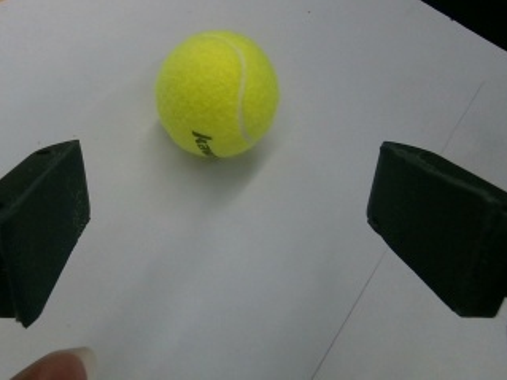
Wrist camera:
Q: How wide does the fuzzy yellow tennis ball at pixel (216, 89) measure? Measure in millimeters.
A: 62 millimeters
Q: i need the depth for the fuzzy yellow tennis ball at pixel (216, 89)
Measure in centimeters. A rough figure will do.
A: 16 centimeters
